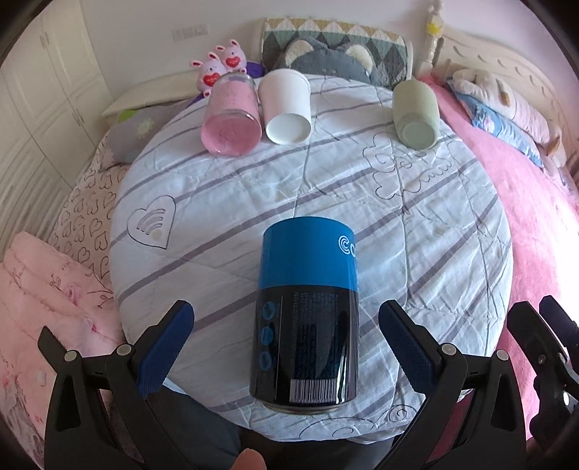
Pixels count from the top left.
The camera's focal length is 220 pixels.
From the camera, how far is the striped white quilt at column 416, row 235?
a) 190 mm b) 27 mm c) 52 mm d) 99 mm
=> a
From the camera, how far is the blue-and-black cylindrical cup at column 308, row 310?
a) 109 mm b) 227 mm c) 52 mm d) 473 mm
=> a
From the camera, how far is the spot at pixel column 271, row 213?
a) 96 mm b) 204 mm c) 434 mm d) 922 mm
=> b
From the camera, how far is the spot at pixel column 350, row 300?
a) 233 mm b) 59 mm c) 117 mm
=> c
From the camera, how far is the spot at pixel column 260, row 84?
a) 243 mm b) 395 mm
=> a
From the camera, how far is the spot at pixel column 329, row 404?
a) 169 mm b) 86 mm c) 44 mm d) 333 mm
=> b
